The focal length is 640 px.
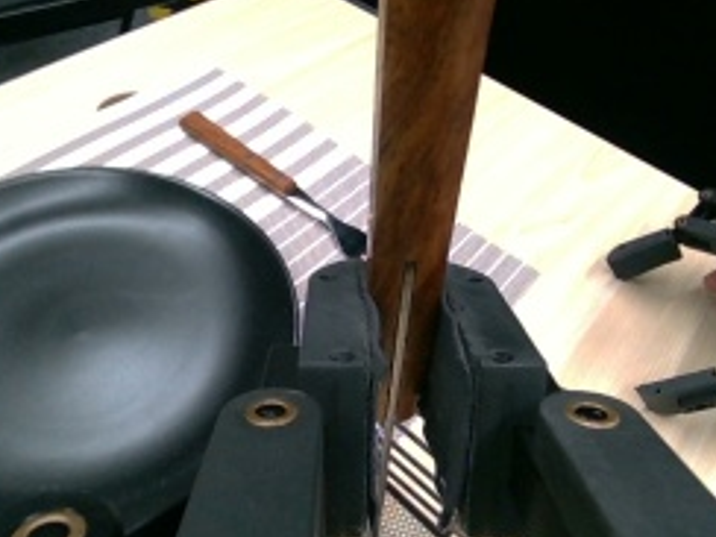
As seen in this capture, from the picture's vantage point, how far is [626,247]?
0.39m

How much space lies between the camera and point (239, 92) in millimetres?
473

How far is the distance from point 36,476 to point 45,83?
0.985ft

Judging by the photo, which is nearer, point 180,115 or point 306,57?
point 180,115

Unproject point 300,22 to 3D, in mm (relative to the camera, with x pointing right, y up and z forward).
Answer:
(-50, 213, 552)

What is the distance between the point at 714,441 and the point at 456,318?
31.1 cm

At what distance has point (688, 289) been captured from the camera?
0.41 meters

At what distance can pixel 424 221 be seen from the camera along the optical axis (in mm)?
83

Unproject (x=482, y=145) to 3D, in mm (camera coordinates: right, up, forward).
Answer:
(92, 92, 478)

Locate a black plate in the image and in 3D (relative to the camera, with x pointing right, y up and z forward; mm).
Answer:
(45, 330), at (-156, -31, 312)

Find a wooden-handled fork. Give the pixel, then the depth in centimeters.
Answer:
(265,180), 40.5 centimeters

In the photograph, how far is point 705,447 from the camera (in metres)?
0.33

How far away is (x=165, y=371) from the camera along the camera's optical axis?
307mm

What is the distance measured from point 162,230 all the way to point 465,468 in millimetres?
302

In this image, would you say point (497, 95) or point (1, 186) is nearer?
point (1, 186)

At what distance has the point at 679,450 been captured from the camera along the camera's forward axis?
328mm

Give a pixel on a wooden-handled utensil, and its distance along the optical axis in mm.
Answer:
(435, 121), 73 mm

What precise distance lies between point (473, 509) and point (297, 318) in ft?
0.78

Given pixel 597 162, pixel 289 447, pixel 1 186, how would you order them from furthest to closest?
pixel 597 162 > pixel 1 186 > pixel 289 447

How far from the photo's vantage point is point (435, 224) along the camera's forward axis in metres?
0.08
